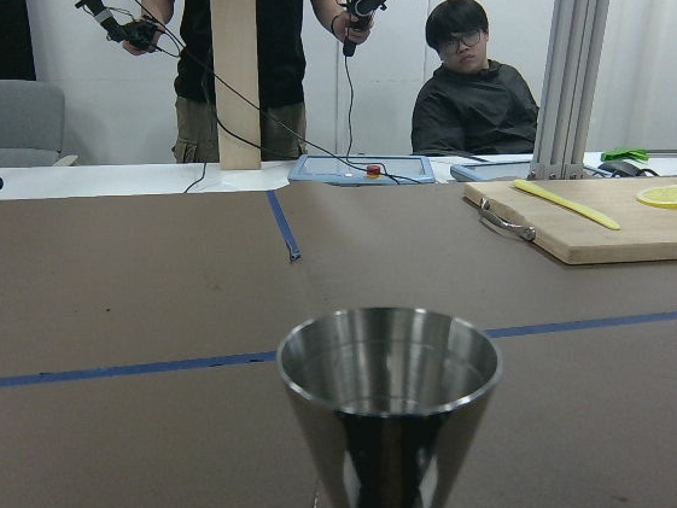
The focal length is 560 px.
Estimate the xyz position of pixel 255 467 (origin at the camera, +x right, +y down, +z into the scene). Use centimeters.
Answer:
(-3.8, 9.7, 25.5)

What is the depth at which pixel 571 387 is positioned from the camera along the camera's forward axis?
1.037ft

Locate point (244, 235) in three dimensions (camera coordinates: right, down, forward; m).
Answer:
(-0.092, -0.018, 0.549)

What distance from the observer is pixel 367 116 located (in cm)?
264.6

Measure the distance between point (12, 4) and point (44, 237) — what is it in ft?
6.832

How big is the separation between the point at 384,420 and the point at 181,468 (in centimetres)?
13.7

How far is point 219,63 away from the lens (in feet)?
3.975

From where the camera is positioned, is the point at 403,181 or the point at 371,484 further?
the point at 403,181

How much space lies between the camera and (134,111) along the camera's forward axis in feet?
8.012

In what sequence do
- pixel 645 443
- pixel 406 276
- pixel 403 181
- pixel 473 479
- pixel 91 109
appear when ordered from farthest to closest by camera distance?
pixel 91 109, pixel 403 181, pixel 406 276, pixel 645 443, pixel 473 479

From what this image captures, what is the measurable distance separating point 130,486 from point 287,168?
3.695 ft

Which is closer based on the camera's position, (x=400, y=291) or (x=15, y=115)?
(x=400, y=291)

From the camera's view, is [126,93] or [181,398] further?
[126,93]

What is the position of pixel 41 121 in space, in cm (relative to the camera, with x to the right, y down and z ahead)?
(-109.1, -48.8, 206.2)

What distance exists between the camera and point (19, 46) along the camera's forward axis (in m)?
2.187

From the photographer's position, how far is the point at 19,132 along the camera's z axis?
2.068m

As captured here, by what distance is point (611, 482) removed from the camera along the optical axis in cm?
24.9

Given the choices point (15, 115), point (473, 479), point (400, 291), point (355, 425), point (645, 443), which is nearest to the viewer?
point (355, 425)

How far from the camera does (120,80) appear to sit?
94.10 inches

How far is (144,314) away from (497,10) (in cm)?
267.2

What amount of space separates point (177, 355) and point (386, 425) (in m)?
0.217

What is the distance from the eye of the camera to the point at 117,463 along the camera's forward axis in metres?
0.256

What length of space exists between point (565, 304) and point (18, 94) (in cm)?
217.3
